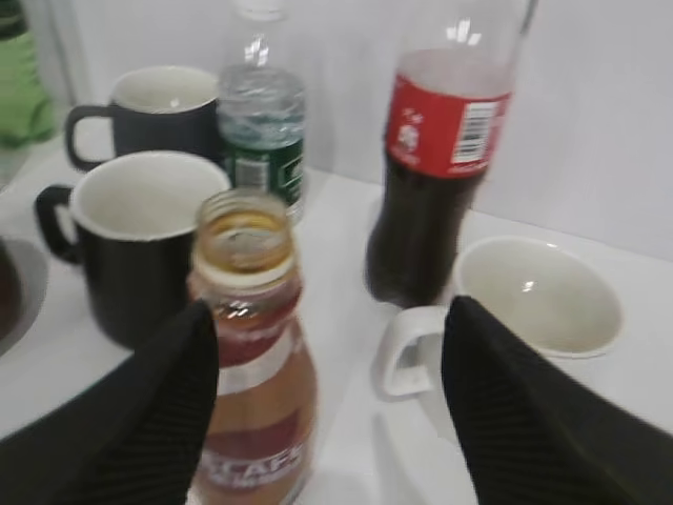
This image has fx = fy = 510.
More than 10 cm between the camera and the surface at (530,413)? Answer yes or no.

no

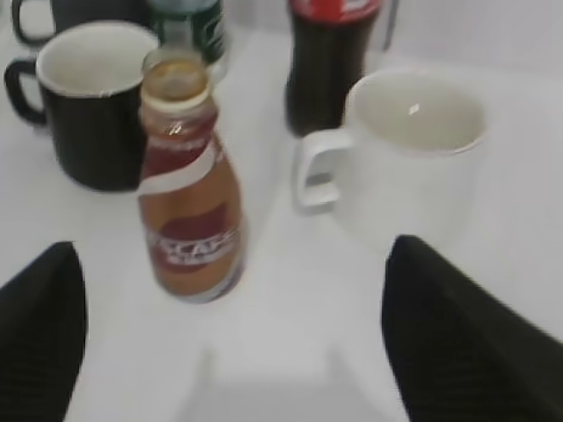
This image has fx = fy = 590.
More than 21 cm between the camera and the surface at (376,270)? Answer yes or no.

yes

